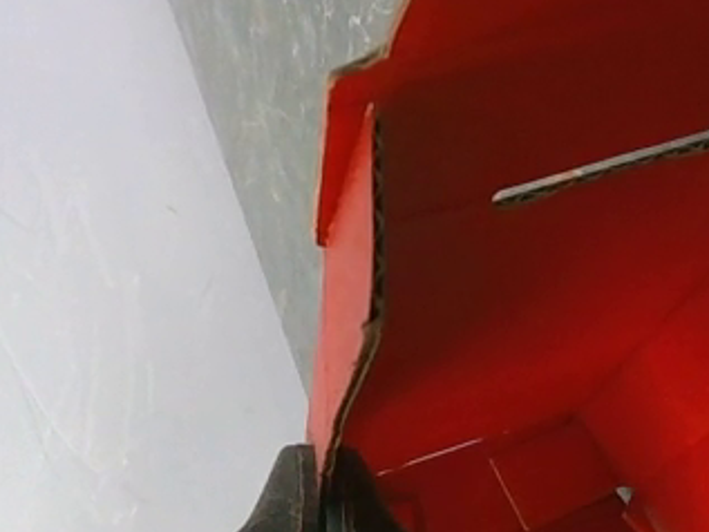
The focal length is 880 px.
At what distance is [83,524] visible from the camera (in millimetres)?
679

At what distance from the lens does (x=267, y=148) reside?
507 millimetres

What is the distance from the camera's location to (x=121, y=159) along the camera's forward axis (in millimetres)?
732

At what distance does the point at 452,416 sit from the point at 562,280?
1.98 inches

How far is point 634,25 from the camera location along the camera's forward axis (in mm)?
95

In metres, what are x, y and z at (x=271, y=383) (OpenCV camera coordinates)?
(-0.069, 0.099, 0.726)

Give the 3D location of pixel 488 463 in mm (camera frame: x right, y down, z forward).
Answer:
(32, 47, 204)

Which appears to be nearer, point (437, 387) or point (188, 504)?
point (437, 387)

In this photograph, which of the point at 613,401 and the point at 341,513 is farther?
the point at 613,401

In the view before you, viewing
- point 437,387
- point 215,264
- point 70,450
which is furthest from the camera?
point 215,264

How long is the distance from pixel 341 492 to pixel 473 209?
0.042m

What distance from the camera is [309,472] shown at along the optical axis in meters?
0.127

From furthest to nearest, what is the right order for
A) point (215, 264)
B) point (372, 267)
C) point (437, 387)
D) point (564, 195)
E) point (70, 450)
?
point (215, 264) → point (70, 450) → point (437, 387) → point (564, 195) → point (372, 267)

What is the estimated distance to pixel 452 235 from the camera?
12.2 centimetres

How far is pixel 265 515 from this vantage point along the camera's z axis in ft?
0.355

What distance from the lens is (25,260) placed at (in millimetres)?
704

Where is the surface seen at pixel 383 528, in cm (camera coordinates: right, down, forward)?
(0.4, 3.2, 10.3)

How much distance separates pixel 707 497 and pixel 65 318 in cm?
60.7

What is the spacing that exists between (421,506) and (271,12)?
0.883 ft

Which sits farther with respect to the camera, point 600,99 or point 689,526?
point 689,526

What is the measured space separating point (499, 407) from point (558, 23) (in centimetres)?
11.2

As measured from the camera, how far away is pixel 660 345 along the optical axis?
0.180 meters

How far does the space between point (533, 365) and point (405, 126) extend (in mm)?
86
